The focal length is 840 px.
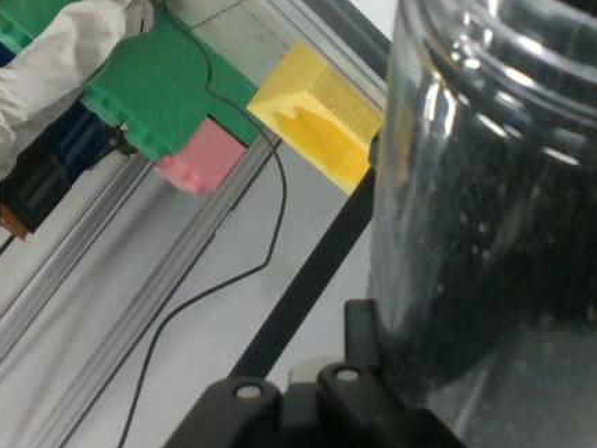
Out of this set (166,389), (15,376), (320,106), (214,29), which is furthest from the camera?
(15,376)

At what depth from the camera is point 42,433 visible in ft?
6.513

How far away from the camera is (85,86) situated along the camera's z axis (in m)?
1.801

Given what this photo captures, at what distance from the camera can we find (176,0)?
190.0 cm

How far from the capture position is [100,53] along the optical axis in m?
1.792

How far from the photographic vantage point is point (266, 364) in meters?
0.545

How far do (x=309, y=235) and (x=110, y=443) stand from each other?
0.600 meters

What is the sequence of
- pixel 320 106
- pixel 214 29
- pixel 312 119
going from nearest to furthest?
pixel 320 106 → pixel 312 119 → pixel 214 29

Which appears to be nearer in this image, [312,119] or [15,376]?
[312,119]

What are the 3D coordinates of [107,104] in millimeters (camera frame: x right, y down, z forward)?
(-427, -268, 1902)

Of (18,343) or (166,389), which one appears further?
(18,343)

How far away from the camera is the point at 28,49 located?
1.747m

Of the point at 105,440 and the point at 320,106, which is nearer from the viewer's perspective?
the point at 320,106

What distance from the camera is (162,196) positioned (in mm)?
2409

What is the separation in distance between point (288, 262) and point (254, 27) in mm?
516

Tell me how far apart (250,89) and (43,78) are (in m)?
0.517

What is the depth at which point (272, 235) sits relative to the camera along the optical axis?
1802 mm

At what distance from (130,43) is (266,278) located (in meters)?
0.634

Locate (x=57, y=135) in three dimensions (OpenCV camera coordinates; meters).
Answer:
(-0.652, -0.243, 2.323)

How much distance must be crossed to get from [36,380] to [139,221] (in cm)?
50.4

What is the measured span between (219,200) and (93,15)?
50.6 centimetres

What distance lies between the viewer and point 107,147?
8.981 feet

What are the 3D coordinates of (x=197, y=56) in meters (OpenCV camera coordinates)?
(-0.237, -0.395, 1.974)
